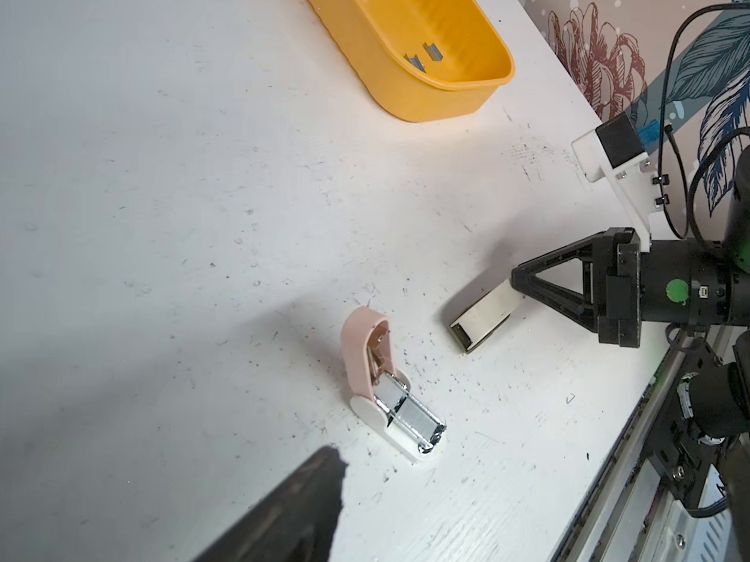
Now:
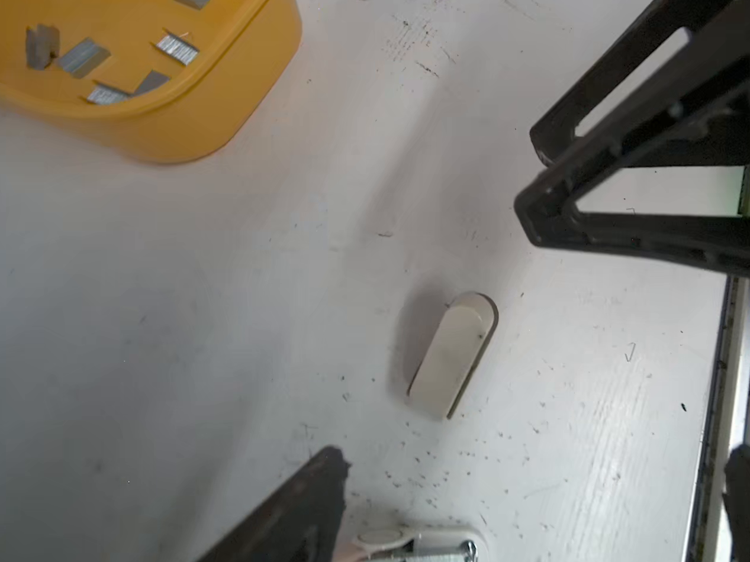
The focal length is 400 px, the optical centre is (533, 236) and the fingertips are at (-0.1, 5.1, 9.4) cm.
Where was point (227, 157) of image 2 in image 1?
[408, 128]
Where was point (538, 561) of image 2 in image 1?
[465, 479]
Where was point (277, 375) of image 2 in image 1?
[373, 248]
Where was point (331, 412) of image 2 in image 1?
[392, 291]
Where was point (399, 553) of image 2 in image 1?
[402, 392]
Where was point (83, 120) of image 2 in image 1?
[377, 45]
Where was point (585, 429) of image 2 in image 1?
[527, 421]
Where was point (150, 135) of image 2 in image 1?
[386, 85]
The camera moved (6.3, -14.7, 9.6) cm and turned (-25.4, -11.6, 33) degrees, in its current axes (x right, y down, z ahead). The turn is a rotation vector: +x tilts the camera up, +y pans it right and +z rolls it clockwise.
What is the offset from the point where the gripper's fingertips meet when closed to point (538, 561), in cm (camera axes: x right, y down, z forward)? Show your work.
In image 1: (465, 479)
Lens distortion: small
With the camera's turn undone = (465, 479) rotated by (25.4, 11.6, -33) degrees = (626, 263)
Disparity in y = 263 - 561 = -298 px
Pixels from centre = 263 - 236 = 27 px
Depth = (focal length × move down - pixels from centre × move ahead) / disparity = (400 × (-14.7) - 27 × 9.6) / (-298) = (-5880 - 259.2) / (-298) = -6139.2 / (-298) = 20.6 cm
Right of the camera ≈ 0.2 cm
Down from the camera ≈ 15.7 cm
From the fingertips = (right, down, depth) - fingertips = (0.2, 15.7, 20.6) - (-0.1, 5.1, 9.4) = (0.3, 10.6, 11.2) cm
Would closing now pinch that exact spot? no
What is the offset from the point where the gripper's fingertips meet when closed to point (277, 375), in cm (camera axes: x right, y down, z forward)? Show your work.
In image 1: (373, 248)
Lens distortion: small
With the camera's turn undone = (373, 248) rotated by (25.4, 11.6, -33) degrees = (435, 140)
Disparity in y = 140 - 375 = -235 px
Pixels from centre = 140 - 236 = -96 px
Depth = (focal length × move down - pixels from centre × move ahead) / disparity = (400 × (-14.7) - (-96) × 9.6) / (-235) = (-5880 - (-921.6)) / (-235) = -4958.4 / (-235) = 21.1 cm
Right of the camera ≈ -13.5 cm
Down from the camera ≈ 6.9 cm
From the fingertips = (right, down, depth) - fingertips = (-13.5, 6.9, 21.1) - (-0.1, 5.1, 9.4) = (-13.4, 1.8, 11.7) cm
Would closing now pinch that exact spot? no
